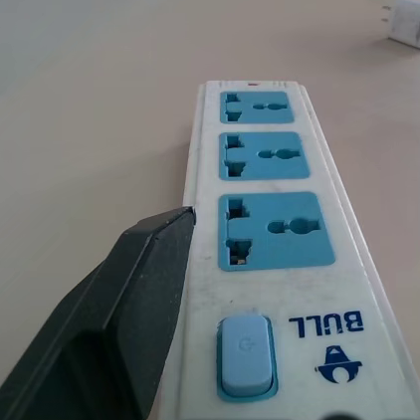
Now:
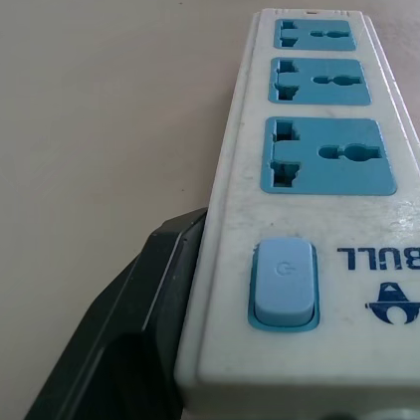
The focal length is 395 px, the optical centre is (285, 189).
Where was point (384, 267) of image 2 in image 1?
moved
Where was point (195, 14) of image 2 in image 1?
[316, 75]
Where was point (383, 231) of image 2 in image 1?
moved
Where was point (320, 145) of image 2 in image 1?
moved
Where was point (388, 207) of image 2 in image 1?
moved
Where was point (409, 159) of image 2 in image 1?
moved
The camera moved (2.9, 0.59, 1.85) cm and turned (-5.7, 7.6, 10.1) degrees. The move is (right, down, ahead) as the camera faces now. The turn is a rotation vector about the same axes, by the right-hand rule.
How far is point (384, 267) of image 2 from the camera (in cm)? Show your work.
In image 1: it moved, so can't triangulate
Depth by eye: about 7.8 cm
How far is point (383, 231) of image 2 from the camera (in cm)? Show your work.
In image 1: it moved, so can't triangulate
Depth by eye: about 8.4 cm
